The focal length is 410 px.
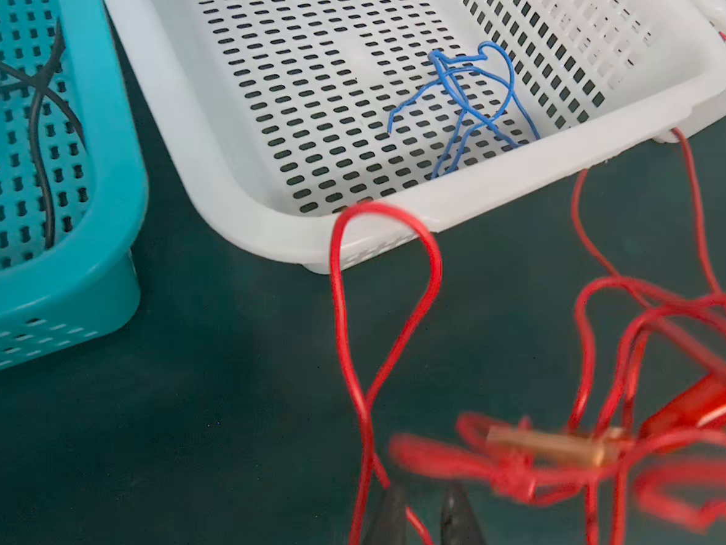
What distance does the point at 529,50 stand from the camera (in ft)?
0.93

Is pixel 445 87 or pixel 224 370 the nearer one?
pixel 224 370

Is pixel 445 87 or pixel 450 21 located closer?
pixel 445 87

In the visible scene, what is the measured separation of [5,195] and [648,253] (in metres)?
0.38

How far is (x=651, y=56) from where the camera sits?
0.697 ft

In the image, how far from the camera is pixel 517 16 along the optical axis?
0.28 meters

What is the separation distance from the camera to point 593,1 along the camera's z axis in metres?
0.23

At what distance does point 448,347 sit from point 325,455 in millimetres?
81

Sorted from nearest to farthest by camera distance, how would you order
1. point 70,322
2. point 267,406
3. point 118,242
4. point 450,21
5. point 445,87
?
point 118,242 → point 70,322 → point 267,406 → point 445,87 → point 450,21

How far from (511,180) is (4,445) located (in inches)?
9.16

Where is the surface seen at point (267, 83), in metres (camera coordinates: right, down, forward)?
(-0.059, -0.114, 0.281)

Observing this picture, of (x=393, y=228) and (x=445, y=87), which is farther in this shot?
(x=445, y=87)

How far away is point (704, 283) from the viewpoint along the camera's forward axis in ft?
0.82

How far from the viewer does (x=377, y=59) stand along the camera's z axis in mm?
300

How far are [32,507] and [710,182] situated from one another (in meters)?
0.44

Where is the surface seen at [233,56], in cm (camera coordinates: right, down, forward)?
(-8.2, -13.3, 28.8)

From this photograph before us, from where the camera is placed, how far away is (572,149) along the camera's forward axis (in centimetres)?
14.9

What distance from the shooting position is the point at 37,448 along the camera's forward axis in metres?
0.20

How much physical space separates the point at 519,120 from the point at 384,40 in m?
0.12

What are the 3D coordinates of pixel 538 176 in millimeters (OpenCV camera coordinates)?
(64, -33, 142)

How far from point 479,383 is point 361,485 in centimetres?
7.7

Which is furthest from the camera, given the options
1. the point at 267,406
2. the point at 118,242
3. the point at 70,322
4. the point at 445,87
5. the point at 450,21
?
the point at 450,21

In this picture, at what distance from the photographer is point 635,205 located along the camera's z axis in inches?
10.73
